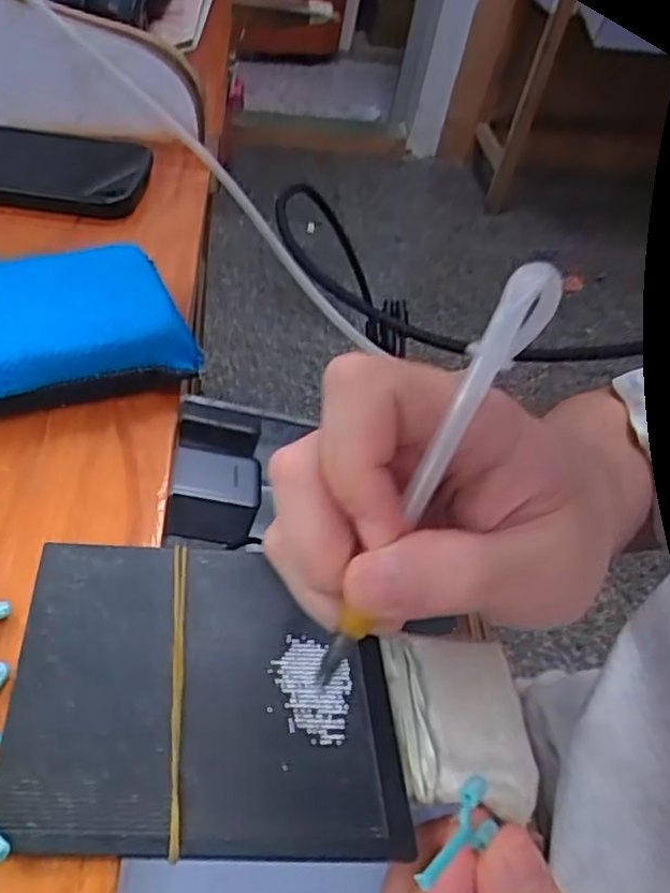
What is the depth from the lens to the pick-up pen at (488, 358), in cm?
18.4
